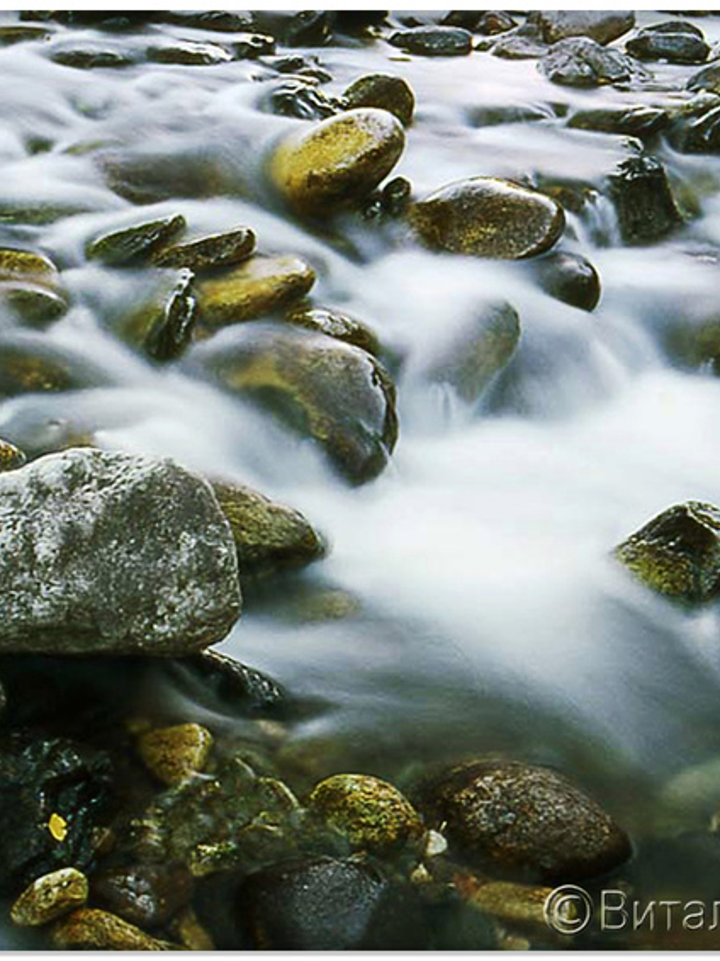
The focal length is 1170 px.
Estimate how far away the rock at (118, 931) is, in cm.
236.1
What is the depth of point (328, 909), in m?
2.430
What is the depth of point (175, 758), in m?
2.723
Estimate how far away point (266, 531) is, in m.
3.344
